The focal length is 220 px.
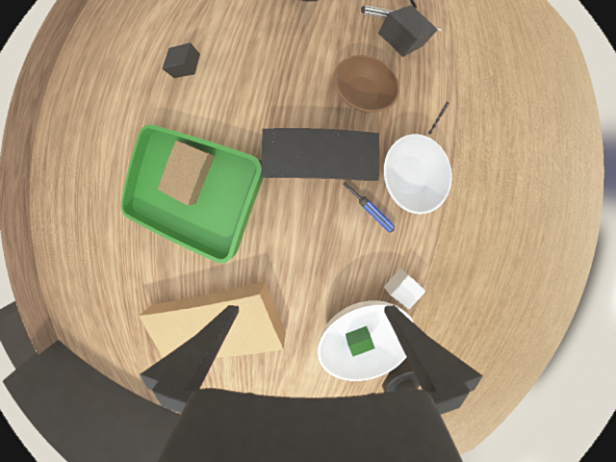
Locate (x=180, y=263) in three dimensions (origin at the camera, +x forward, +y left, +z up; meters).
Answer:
(0.318, 0.208, -0.053)

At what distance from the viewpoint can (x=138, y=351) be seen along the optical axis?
360mm

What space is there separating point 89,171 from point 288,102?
1.381ft

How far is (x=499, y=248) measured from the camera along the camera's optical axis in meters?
1.179

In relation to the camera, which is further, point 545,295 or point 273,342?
point 545,295

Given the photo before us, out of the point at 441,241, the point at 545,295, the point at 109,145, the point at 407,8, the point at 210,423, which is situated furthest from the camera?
the point at 545,295

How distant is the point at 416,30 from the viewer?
0.196m

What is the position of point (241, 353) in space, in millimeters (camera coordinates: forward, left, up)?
(299, 105, -192)

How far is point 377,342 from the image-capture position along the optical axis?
33.8 cm

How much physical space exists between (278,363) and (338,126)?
407 millimetres

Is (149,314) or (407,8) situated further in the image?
(149,314)

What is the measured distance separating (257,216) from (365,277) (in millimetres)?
184

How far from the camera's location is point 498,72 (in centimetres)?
92.3

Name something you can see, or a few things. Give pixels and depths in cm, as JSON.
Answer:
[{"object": "box", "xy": [186, 172], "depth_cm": 26.2}, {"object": "block", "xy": [320, 154], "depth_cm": 25.8}, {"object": "tray", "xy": [212, 205], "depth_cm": 29.8}, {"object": "bowl", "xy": [369, 361], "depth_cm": 32.6}, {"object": "screwdriver", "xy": [372, 211], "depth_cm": 29.2}]

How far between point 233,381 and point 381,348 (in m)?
0.305

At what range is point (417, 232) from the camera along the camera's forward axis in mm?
312

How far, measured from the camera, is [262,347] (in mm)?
296

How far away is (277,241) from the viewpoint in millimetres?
312
